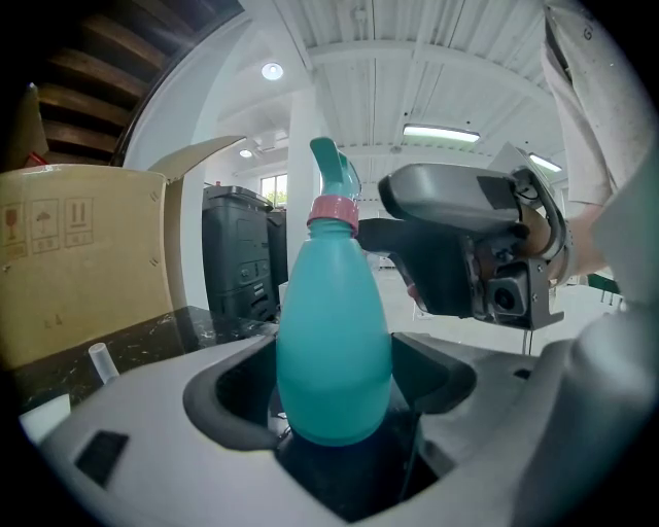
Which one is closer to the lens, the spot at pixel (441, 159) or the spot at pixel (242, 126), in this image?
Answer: The closer one is the spot at pixel (441, 159).
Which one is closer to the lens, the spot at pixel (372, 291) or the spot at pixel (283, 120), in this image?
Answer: The closer one is the spot at pixel (372, 291).
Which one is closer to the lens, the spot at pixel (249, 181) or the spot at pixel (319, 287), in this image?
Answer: The closer one is the spot at pixel (319, 287).
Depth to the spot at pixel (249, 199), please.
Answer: Depth: 83 cm.
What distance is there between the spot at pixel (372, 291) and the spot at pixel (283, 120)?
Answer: It's about 500 cm.
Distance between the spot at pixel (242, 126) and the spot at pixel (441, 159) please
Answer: approx 535 cm
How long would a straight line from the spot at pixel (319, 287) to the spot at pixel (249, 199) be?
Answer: They're about 97 cm apart.
